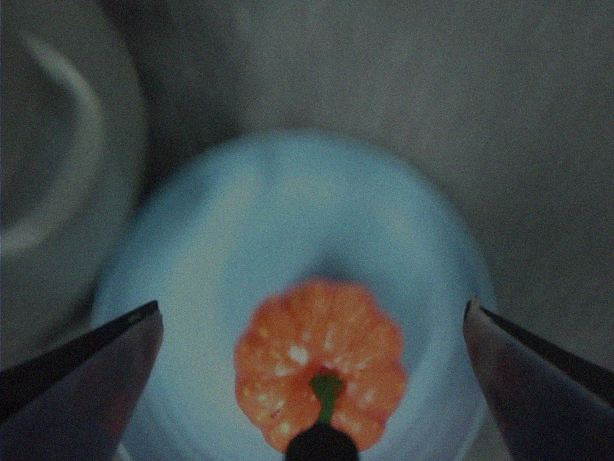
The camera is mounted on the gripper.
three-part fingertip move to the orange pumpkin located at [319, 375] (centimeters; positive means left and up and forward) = -0.2, -5.1, +3.2
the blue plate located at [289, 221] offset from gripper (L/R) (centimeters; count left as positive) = +1.5
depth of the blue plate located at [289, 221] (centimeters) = 25.4
